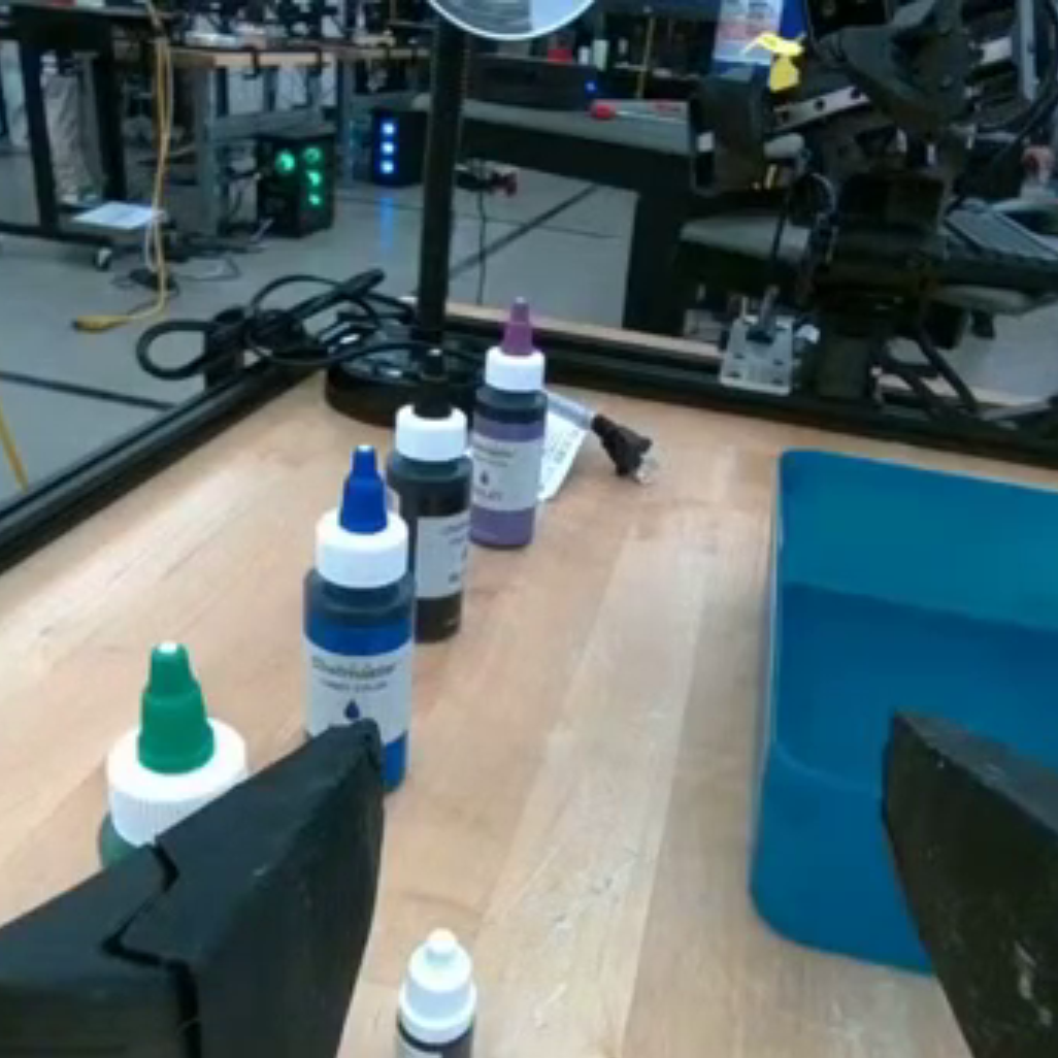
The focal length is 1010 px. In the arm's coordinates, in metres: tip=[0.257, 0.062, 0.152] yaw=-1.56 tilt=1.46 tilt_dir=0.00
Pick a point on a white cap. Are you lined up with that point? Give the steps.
White cap: at (437, 991)
Spot straight below the gripper: below the image
Error right in the image ≈ -0.020 m
Error up in the image ≈ 0.080 m
Image right, in the arm's axes = (cos(yaw), sin(yaw)) = (cos(-1.56), sin(-1.56)) = (0.011, -1.000)
Image up, in the arm's axes = (-sin(yaw), cos(yaw)) = (1.000, 0.011)
Move = error right × image right + error up × image up = -0.020 × (0.011, -1.000) + 0.080 × (1.000, 0.011) = (0.080, 0.021) m
New position = tip + move = (0.257, 0.062) + (0.080, 0.021) = (0.337, 0.083) m
Distance to move = √(0.080² + 0.021²) = 0.083 m
Lined up (within 0.02 m)? 0.083 ≥ 0.02, so no
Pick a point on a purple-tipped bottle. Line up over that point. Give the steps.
Purple-tipped bottle: at (511, 403)
Spot straight below the gripper: below the image
Error right in the image ≈ -0.013 m
Error up in the image ≈ 0.370 m
Image right, in the arm's axes = (cos(yaw), sin(yaw)) = (cos(-1.56), sin(-1.56)) = (0.011, -1.000)
Image up, in the arm's axes = (-sin(yaw), cos(yaw)) = (1.000, 0.011)
Move = error right × image right + error up × image up = -0.013 × (0.011, -1.000) + 0.370 × (1.000, 0.011) = (0.370, 0.017) m
New position = tip + move = (0.257, 0.062) + (0.370, 0.017) = (0.627, 0.079) m
Distance to move = √(0.370² + 0.017²) = 0.370 m
Lined up to begin with (within 0.02 m)? 0.370 ≥ 0.02, so no
